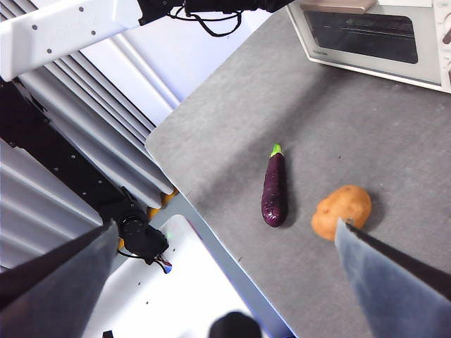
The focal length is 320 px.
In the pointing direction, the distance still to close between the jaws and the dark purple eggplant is 35.4 cm.
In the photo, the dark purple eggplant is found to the right of the gripper.
